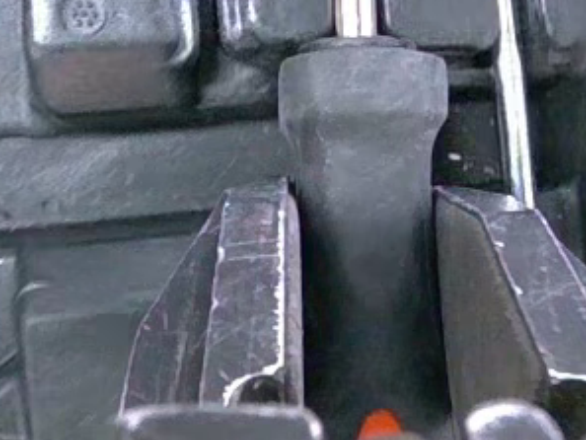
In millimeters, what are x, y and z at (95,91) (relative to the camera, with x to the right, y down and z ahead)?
(-26, -17, 102)

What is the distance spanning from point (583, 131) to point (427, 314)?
40 mm

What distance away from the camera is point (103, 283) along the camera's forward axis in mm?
103

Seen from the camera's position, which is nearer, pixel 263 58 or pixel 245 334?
pixel 245 334

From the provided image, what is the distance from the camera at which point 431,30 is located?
10.2 centimetres

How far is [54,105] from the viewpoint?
103 mm

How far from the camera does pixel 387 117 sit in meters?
0.089

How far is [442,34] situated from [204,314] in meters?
0.056

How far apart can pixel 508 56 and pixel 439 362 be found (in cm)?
4.6

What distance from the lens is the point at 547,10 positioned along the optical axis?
0.106 metres

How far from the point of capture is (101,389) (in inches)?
3.95

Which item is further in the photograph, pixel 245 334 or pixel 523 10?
pixel 523 10

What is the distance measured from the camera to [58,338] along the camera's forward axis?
100 millimetres

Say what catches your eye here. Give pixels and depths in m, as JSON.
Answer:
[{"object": "screwdriver", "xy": [358, 139], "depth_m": 0.089}]

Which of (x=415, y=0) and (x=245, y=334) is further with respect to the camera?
(x=415, y=0)

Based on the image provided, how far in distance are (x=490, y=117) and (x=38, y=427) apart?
0.078 meters

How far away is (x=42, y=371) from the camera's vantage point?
3.94 inches

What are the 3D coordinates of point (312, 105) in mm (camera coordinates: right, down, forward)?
(2, -13, 88)
